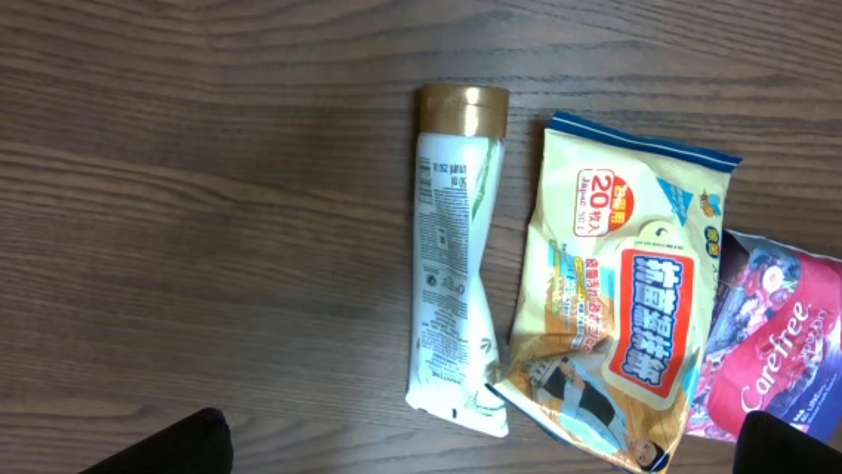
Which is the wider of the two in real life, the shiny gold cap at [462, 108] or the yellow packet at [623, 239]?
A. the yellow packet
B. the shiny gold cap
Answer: A.
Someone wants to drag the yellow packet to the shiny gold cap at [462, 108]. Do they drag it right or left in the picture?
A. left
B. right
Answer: A.
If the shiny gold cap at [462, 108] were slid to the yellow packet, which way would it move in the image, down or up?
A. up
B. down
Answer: B.
